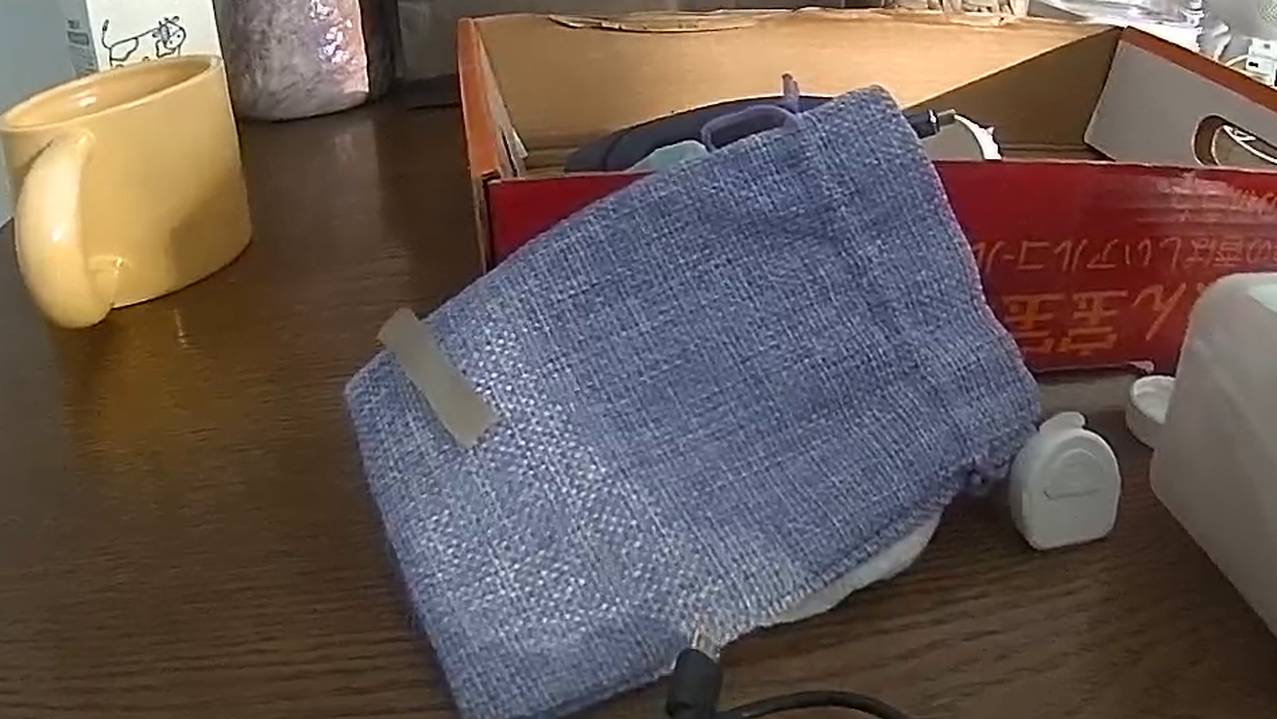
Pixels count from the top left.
Between the blue pouch at (742, 371) and the red box at (1154, 170), how far is it? A rough figure will do. Tell me briefly.
Roughly 0.13 metres.
In this image, is the blue pouch at (742, 371) narrower than 0.055 metres? (yes/no)
no
